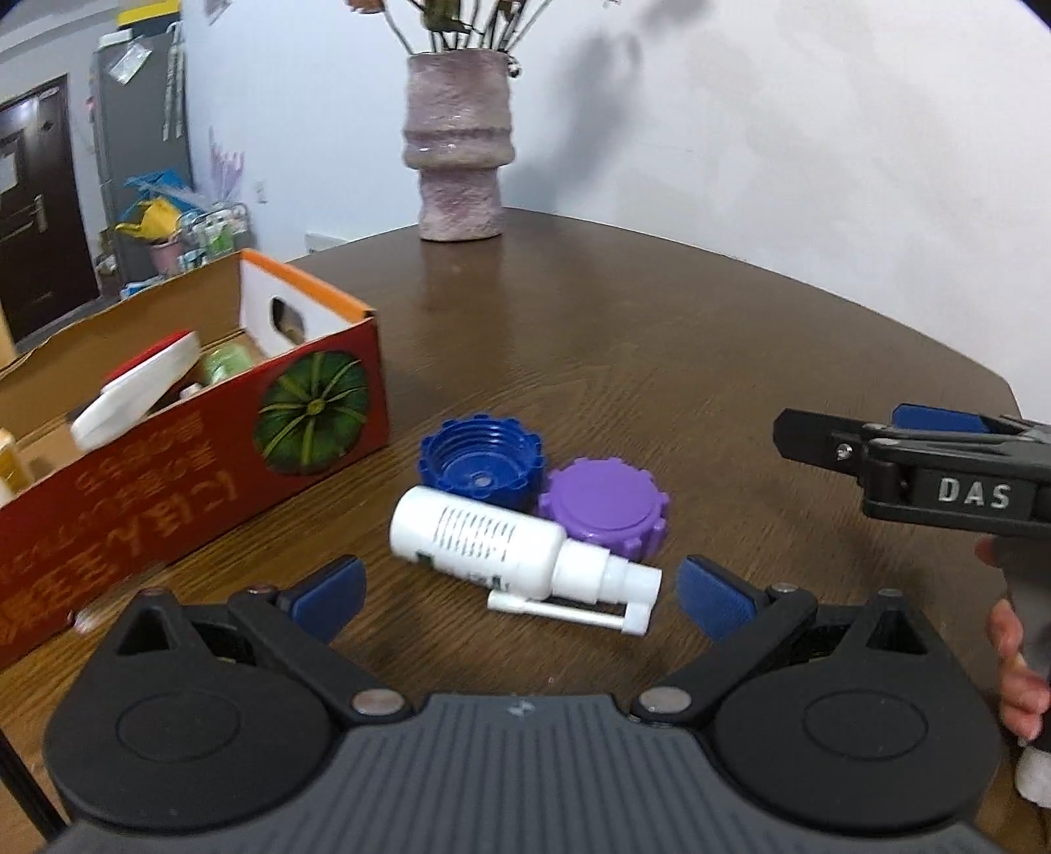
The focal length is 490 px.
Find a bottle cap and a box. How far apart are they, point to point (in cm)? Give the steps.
Bottle cap: pixel (611, 505), depth ≈ 18.6 cm
Box: pixel (107, 514), depth ≈ 13.6 cm
Offset in the image plane ≈ 19.3 cm
Depth offset = 18.6 - 13.6 = 5.0 cm
Straight-line distance = √(offset in the image plane² + depth offset²) = √(19.3² + 5.0²) = 19.9 cm
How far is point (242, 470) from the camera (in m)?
0.181
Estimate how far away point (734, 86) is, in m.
0.433
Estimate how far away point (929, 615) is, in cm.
15.1
